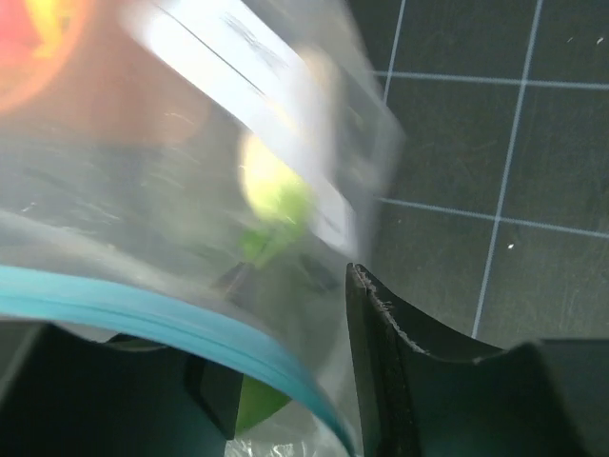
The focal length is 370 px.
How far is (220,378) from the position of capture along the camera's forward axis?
9.5 centimetres

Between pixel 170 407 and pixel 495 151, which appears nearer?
pixel 170 407

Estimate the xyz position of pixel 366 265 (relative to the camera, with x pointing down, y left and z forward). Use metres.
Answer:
(0.031, -0.052, 0.316)

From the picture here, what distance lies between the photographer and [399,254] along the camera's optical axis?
0.31 metres

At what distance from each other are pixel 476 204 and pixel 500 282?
0.06m

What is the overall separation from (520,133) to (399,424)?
285mm

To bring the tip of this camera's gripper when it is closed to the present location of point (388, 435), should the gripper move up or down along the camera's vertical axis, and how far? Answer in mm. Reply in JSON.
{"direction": "down", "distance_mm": 25}

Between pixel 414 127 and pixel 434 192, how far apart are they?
58 millimetres

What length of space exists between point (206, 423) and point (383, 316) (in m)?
0.05

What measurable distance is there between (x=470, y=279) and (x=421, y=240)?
0.158 feet

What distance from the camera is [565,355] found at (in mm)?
33

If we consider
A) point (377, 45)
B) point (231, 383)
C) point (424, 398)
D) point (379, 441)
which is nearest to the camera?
point (424, 398)

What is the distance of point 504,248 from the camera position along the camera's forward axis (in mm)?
285

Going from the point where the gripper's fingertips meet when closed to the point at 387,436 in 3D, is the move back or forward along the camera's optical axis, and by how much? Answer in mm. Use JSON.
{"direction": "back", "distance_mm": 71}

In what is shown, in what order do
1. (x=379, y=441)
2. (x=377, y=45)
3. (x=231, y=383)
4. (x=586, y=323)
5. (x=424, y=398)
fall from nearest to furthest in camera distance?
1. (x=424, y=398)
2. (x=379, y=441)
3. (x=231, y=383)
4. (x=586, y=323)
5. (x=377, y=45)

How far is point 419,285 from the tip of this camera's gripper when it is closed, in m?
0.18

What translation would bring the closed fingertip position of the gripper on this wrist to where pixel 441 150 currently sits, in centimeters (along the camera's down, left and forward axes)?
(-8.1, -11.3, 15.3)

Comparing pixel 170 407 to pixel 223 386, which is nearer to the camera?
pixel 170 407

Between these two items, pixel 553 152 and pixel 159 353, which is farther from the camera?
pixel 553 152

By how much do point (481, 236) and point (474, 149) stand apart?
0.229 feet

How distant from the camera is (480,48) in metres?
0.30

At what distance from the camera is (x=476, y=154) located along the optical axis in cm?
29.4

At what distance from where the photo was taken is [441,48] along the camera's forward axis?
1.004 feet

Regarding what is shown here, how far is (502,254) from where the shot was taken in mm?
286

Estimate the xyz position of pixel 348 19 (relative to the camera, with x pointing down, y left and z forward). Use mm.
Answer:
(-186, -38, 330)

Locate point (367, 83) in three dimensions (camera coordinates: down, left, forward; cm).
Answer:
(-12.6, -5.4, 32.3)

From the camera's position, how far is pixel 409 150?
310 mm
